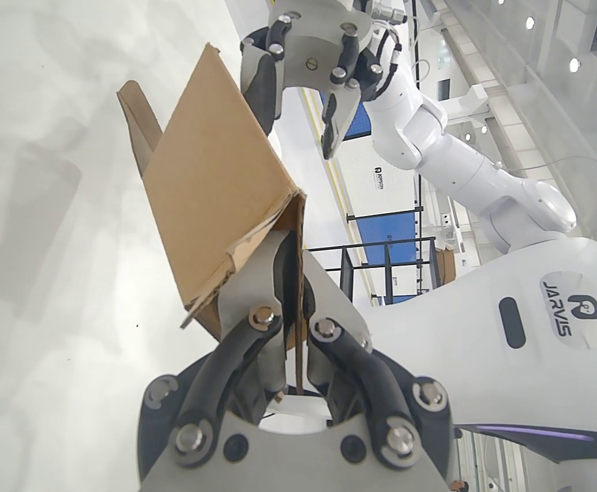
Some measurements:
the spot at pixel column 425, row 203 depth (from camera) ... 414.0 cm
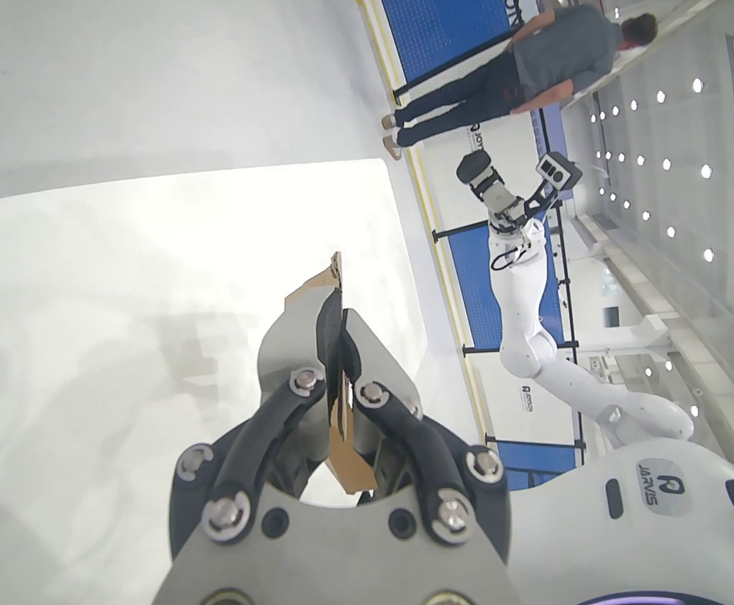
the spot at pixel column 471, row 484 depth (from camera) ... 6.7 cm
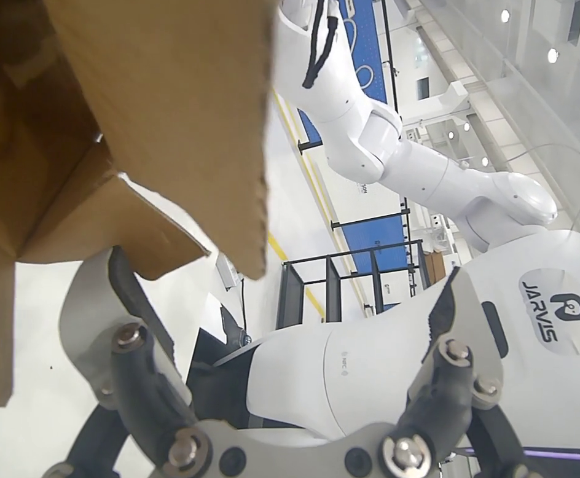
the spot at pixel column 569, row 198 depth (from camera) ... 377.2 cm
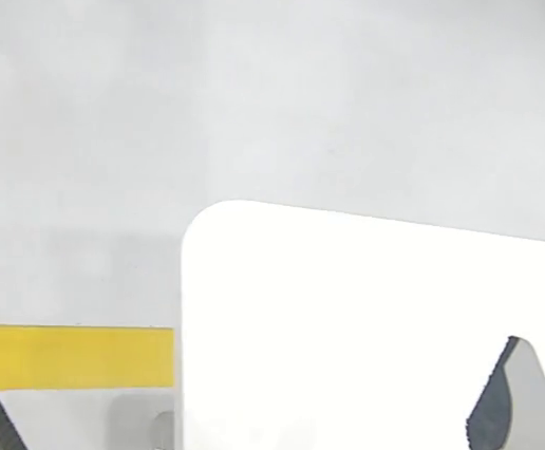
the spot at pixel column 369, row 342 depth (from camera) ... 23.5 cm
